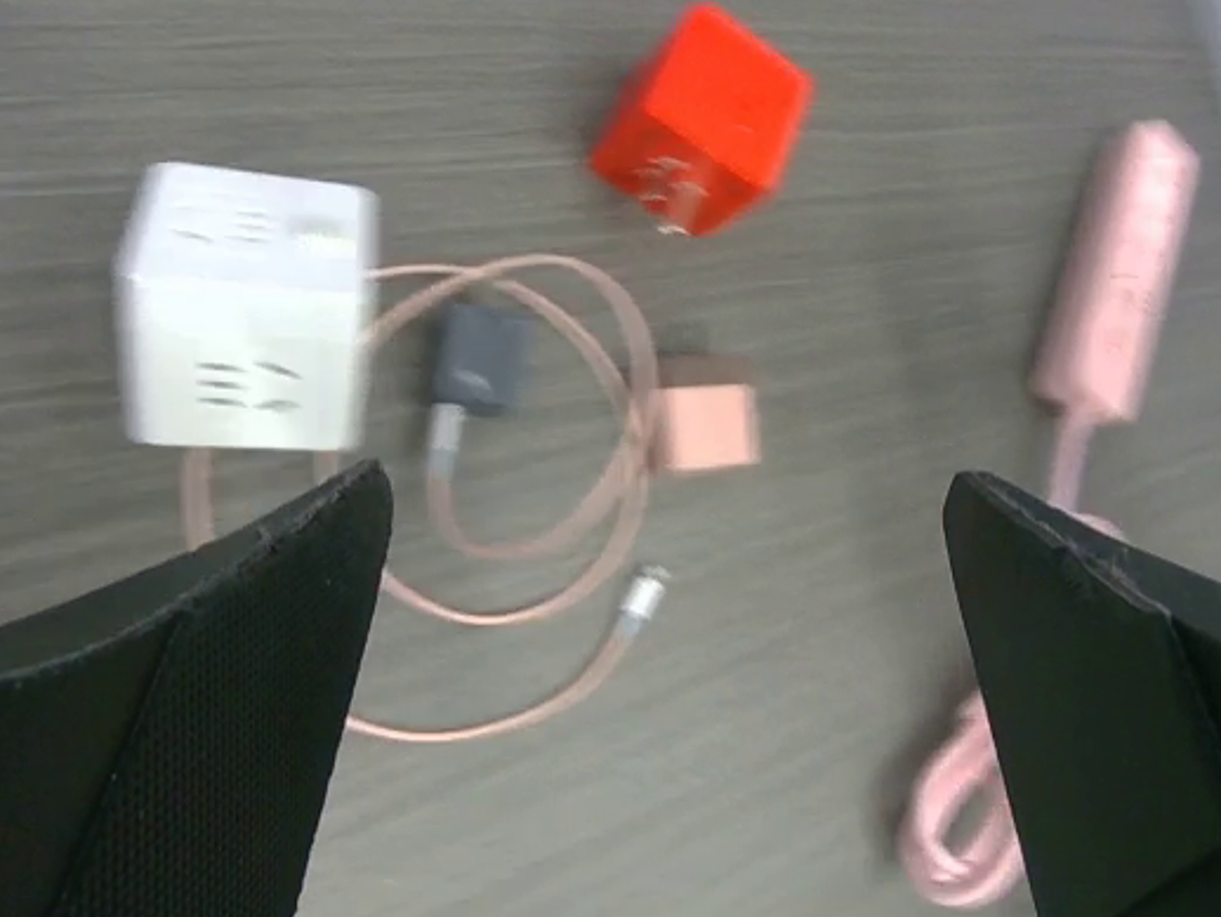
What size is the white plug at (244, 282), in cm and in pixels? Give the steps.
Physical span ~ 8.0 cm
Opposite edges: (237, 445), (249, 172)
Span in the image = sqrt((249 - 237)**2 + (445 - 172)**2) = 273 px
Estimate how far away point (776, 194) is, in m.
0.436
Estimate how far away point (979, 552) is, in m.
0.135
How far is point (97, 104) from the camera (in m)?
0.301
